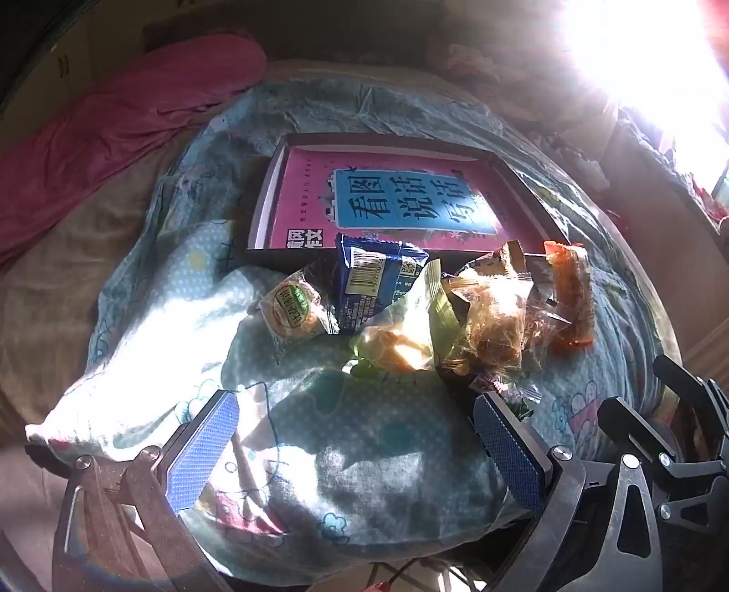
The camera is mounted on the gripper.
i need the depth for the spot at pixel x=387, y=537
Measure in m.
approximately 0.139 m
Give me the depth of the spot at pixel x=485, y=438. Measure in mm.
approximately 98 mm
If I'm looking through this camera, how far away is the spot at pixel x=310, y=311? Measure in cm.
approximately 16.2 cm
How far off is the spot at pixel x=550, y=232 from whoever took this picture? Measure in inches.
approximately 10.0 in
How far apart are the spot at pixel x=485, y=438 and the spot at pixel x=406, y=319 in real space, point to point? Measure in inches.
approximately 3.1 in
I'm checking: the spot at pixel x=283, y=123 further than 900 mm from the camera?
nope
